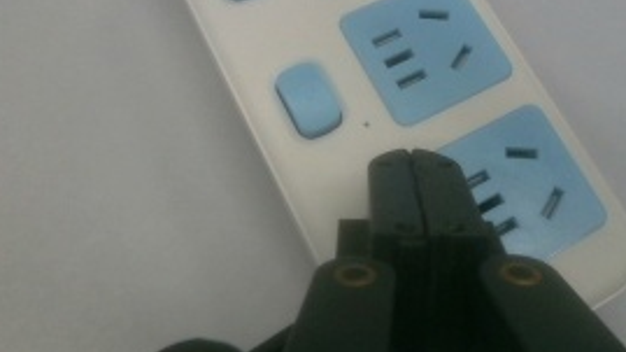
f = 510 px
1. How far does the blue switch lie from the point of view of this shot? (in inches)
4.7 inches
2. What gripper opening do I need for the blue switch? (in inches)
0.5 inches
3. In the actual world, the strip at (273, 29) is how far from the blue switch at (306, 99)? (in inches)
0.8 inches
